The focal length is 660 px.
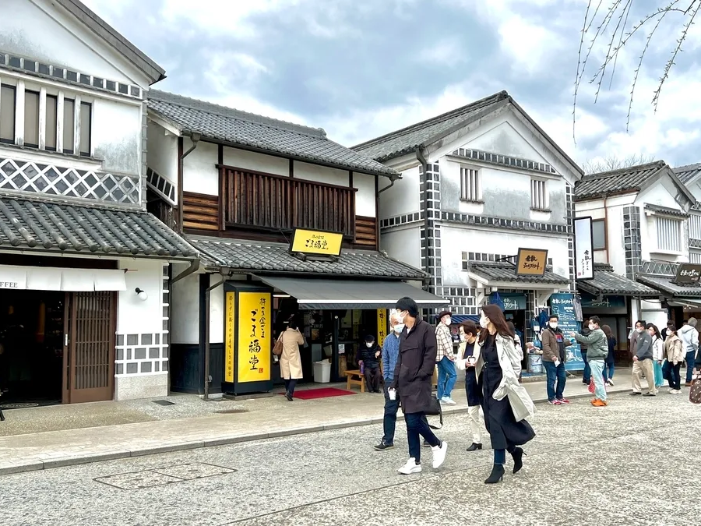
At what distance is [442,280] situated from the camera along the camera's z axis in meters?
18.4

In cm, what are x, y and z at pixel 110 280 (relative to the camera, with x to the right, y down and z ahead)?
(-471, 34, 1298)

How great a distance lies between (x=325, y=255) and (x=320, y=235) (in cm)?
54

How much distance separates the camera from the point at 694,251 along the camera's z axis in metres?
28.6

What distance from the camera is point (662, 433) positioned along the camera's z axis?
10.0 meters

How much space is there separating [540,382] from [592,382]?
4.68 metres

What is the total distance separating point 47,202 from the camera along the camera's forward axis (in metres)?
12.9

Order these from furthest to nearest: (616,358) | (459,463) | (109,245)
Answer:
(616,358) → (109,245) → (459,463)

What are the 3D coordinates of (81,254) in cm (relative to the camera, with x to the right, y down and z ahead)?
(-490, -16, 1201)

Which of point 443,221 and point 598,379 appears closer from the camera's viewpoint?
point 598,379

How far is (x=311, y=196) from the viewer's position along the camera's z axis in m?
17.1

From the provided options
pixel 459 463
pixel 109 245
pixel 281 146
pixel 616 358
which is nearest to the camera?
pixel 459 463

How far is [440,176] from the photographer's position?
1868 cm

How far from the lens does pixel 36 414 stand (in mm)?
11718

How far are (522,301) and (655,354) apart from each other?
4.50 meters

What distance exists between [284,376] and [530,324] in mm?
9252

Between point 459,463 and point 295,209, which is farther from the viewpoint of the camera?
point 295,209

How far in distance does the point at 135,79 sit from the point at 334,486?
1095cm

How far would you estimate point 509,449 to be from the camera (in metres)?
7.07

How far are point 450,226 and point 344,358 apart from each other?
4853mm

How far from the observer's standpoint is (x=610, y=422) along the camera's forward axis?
11.3 metres

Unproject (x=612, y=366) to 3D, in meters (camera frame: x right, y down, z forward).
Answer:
(6.79, 2.68, 16.95)

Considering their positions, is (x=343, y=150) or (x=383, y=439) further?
(x=343, y=150)
